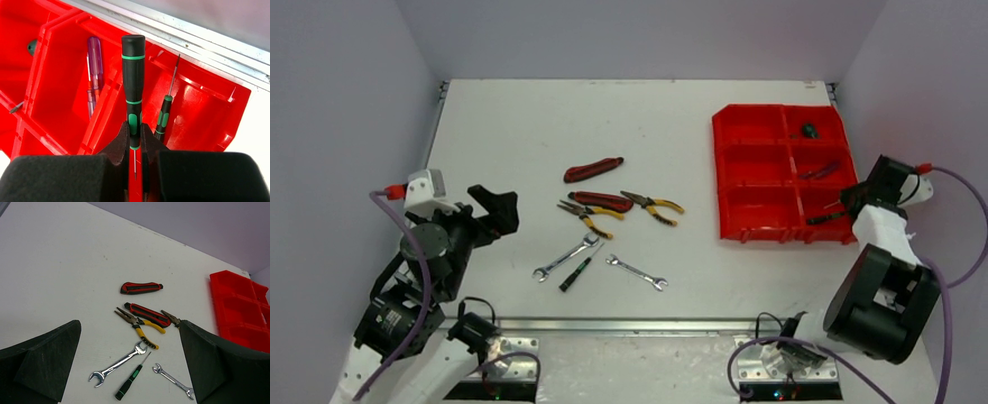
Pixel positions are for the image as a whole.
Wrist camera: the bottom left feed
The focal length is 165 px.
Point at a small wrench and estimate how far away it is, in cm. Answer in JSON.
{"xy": [174, 380], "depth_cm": 44.7}
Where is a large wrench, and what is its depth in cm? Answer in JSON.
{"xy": [119, 364], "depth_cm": 40.6}
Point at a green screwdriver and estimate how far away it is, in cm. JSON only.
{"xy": [131, 380], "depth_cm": 39.3}
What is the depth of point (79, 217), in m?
0.564
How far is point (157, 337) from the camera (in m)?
0.485
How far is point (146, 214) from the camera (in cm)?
65.2
